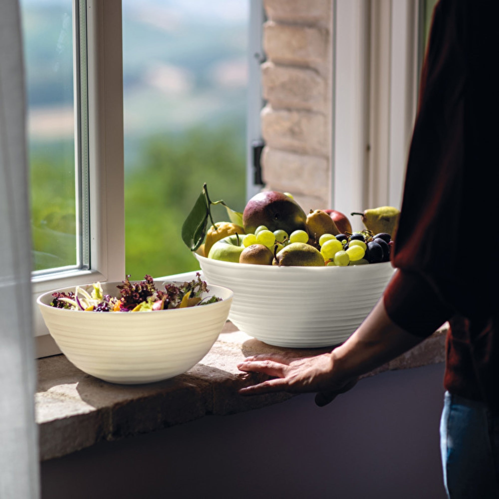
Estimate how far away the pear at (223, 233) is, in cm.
225.1
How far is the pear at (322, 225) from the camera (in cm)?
223.3
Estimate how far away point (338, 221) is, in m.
2.290
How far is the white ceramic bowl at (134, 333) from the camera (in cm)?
201.1
